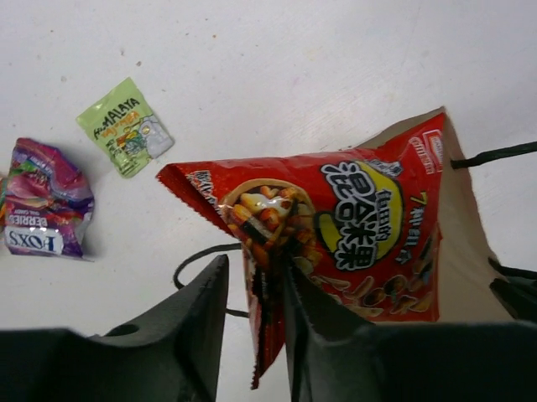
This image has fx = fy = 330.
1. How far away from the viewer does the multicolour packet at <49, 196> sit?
41 centimeters
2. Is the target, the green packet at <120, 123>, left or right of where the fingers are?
left
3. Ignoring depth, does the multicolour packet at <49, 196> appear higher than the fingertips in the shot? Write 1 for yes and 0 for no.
1
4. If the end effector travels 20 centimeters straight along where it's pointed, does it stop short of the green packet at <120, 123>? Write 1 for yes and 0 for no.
1
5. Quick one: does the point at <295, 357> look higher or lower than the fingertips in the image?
lower
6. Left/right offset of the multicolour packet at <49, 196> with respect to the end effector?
left 27 centimeters
